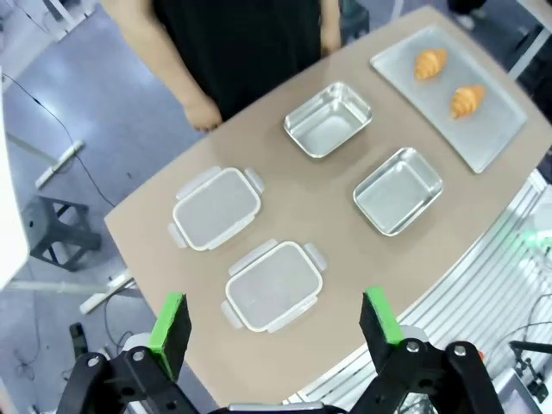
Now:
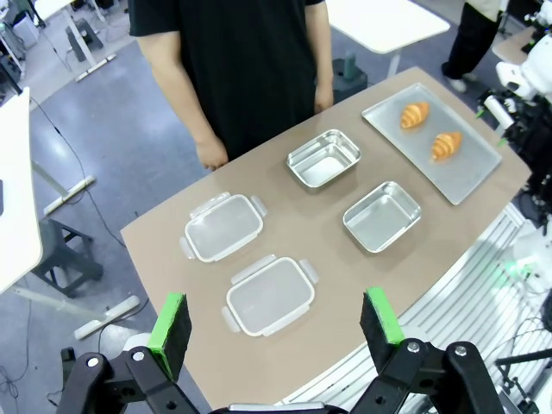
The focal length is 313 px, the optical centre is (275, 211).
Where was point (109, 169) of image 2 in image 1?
[97, 131]
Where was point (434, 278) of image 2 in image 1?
[454, 259]
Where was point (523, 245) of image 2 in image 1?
[544, 215]
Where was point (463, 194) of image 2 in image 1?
[486, 160]
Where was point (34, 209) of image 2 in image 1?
[15, 200]
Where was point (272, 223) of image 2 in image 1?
[272, 200]
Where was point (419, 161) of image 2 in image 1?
[438, 120]
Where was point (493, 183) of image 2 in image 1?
[518, 146]
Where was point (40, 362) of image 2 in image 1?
[50, 340]
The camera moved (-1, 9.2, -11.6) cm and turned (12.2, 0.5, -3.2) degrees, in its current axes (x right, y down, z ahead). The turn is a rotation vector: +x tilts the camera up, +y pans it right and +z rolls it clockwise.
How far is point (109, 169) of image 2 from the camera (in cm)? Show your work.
In image 1: (97, 131)
Lens distortion: too large to triangulate
Depth ≈ 204.6 cm
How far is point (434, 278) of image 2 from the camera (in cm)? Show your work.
In image 1: (454, 259)
Lens distortion: too large to triangulate
Depth ≈ 69.9 cm
